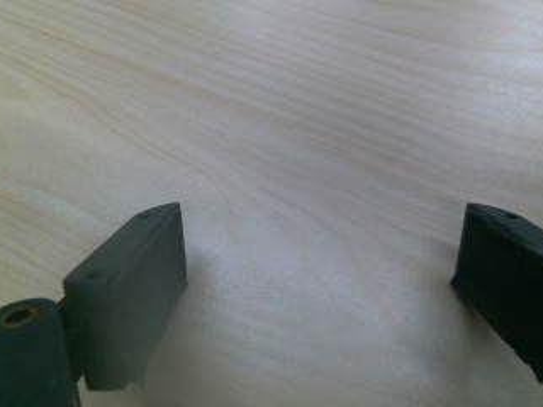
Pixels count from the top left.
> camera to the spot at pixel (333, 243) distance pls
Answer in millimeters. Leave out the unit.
108
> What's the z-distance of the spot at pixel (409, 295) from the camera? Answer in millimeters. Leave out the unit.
99
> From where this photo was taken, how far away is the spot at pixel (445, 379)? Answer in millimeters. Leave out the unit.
89
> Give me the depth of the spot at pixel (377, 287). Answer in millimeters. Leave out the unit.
101
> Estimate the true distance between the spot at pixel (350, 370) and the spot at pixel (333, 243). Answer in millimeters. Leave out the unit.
34
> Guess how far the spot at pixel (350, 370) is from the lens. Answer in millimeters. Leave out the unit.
91
